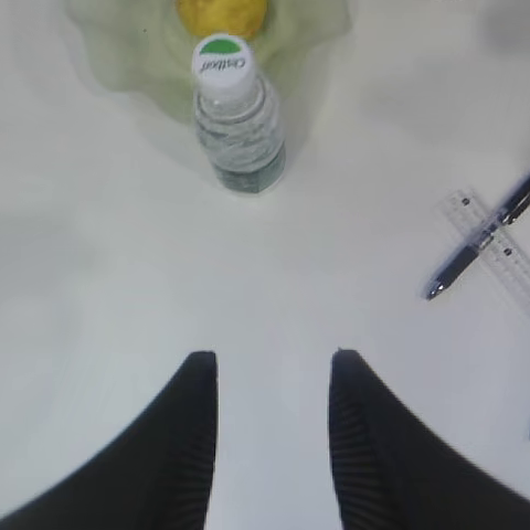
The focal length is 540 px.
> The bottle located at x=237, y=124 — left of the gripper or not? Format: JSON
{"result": true}
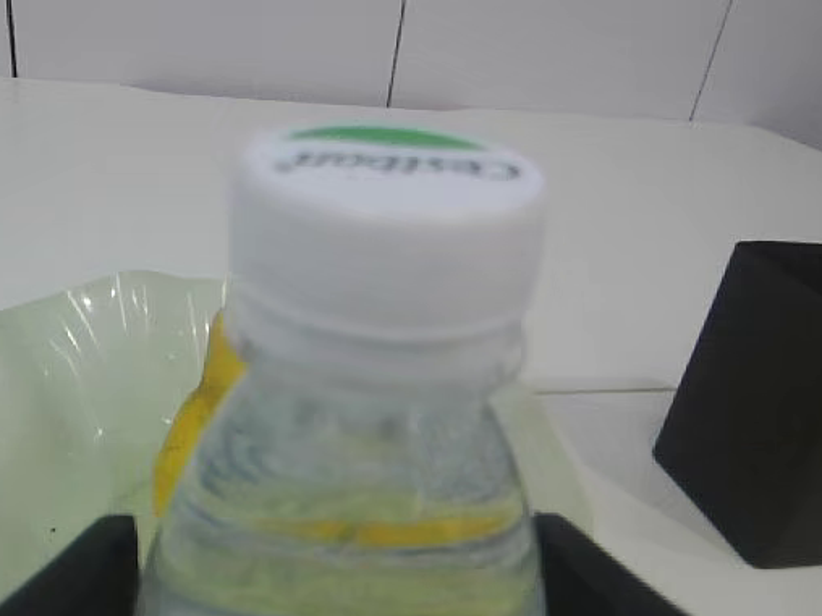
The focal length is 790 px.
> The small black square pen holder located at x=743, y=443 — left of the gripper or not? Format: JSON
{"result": false}
